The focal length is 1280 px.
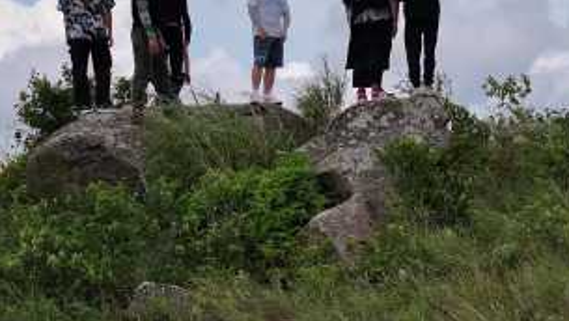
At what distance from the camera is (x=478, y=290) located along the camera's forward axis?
37.4 feet

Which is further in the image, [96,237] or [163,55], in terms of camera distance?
[163,55]

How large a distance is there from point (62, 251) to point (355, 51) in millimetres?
5393

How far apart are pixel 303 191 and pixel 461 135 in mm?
1967

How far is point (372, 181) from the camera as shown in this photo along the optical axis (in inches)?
552

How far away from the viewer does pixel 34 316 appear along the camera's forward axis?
40.6ft

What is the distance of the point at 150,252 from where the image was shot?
1338 centimetres

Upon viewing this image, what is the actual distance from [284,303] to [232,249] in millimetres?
1360

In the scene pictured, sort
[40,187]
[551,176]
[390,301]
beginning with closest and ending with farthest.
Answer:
[390,301], [551,176], [40,187]

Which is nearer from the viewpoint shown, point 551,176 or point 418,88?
point 551,176

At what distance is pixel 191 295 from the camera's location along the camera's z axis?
12.2m

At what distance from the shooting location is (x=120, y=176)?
15937 mm

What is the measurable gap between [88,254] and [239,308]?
6.48 ft

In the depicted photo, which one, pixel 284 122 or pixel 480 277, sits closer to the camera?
pixel 480 277

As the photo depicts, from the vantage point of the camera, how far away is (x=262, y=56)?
16.7 metres

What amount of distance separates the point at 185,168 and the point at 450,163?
3340 mm

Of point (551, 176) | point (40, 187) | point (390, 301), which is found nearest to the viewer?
point (390, 301)

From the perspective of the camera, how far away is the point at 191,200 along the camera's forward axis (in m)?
14.0

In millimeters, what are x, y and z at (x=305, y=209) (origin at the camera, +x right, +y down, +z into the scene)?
(222, 532, 13928)

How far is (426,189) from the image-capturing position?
13.5m

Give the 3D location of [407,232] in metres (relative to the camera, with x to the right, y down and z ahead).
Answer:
(1.22, 0.71, 12.82)

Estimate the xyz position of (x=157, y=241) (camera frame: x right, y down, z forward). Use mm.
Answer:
(-1336, 852, 13584)

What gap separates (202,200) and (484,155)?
317cm
